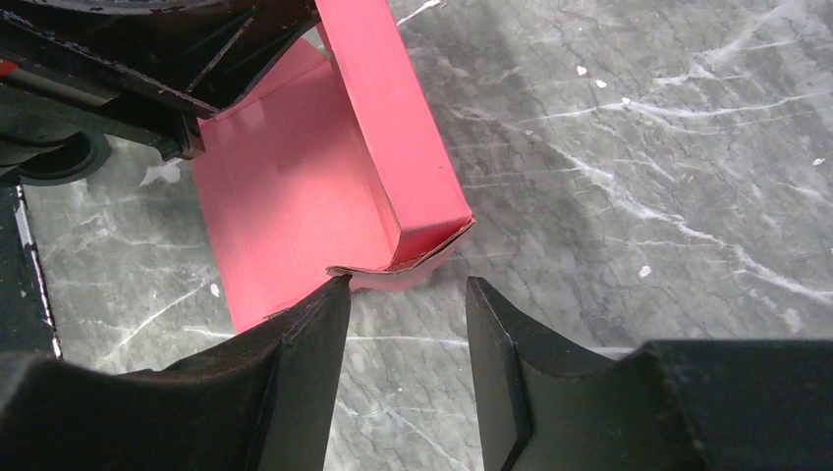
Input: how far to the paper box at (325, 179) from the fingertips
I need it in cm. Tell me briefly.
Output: About 10.3 centimeters straight-line.
